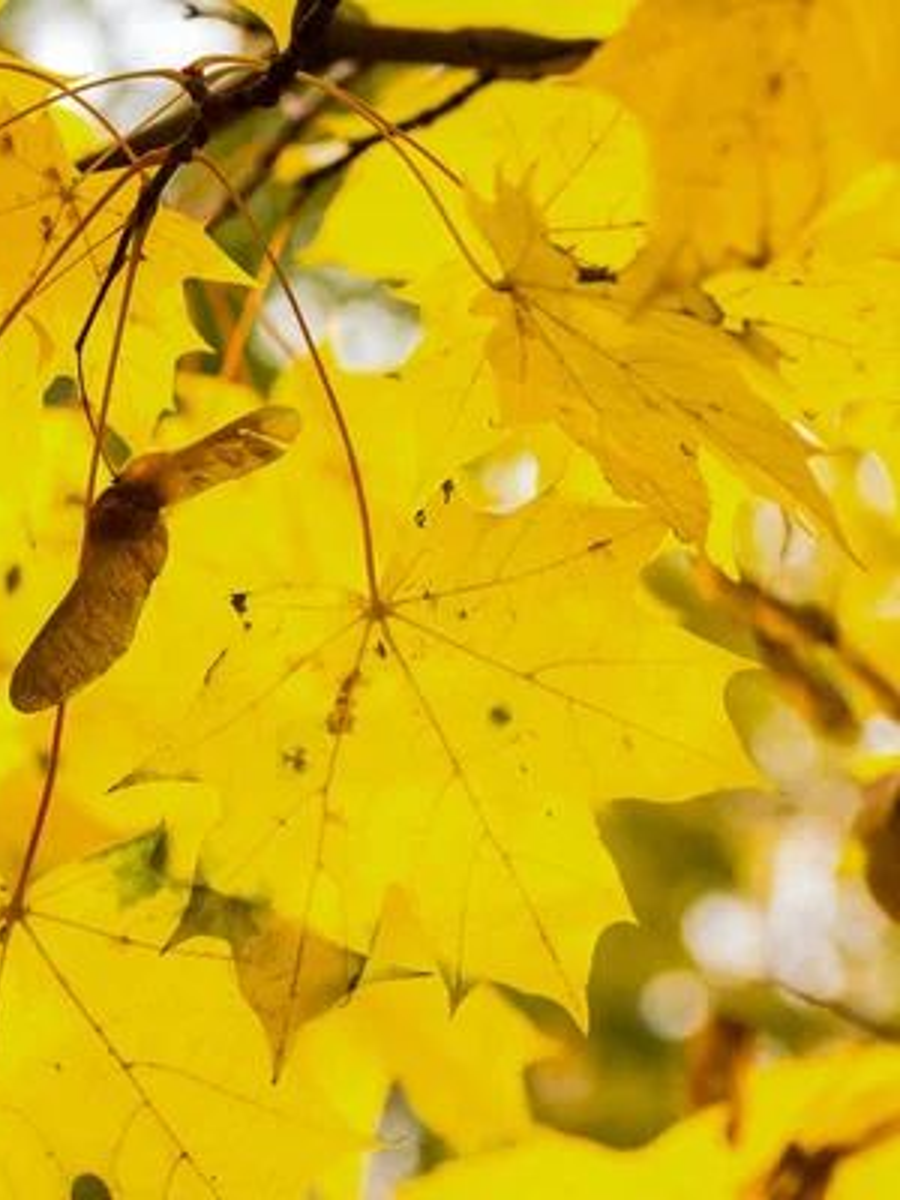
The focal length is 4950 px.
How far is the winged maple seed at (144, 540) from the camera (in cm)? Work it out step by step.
Edge pixels: (264, 406), (21, 713)
Real size ≈ 7.0 cm
Size in pixels = √((264 - 21)² + (713 - 406)²) = 392 px
Distance = focal length × real size / size in pixels = 4950 × 7.0 / 392 = 88.4 cm
